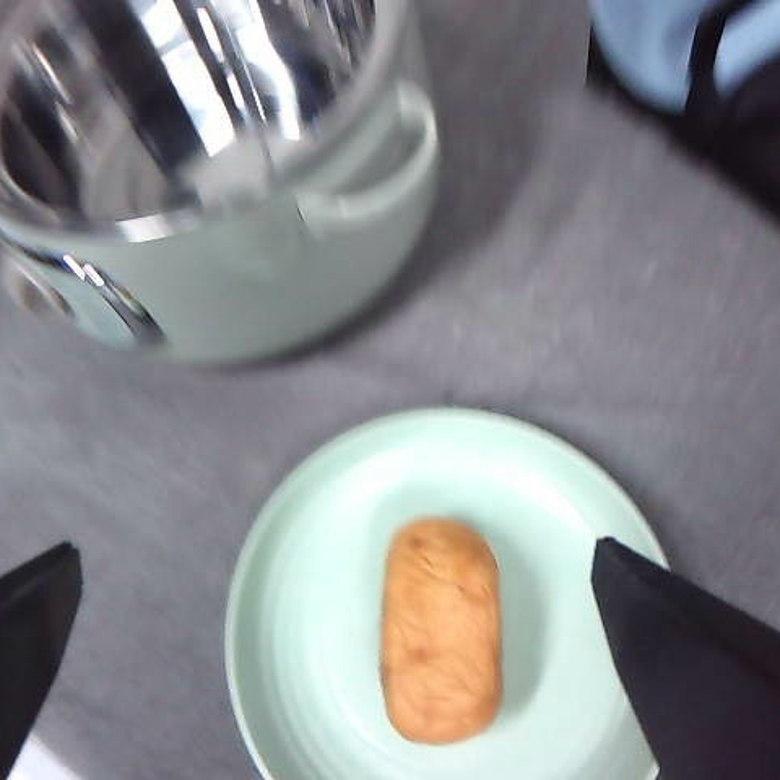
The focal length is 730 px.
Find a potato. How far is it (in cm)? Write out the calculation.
Position in the image: (441, 618)
Opposite edges: (441, 519), (441, 743)
Apparent size = 743 − 519 = 224 px
Real size ≈ 9.0 cm
Distance from the camera = focal length × real size ÷ apparent size = 730 × 9.0 ÷ 224 = 29.3 cm
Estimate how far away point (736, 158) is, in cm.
40.0
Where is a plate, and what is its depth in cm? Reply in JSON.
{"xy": [303, 610], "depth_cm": 35.6}
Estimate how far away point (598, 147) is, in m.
0.446
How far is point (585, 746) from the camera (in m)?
0.309
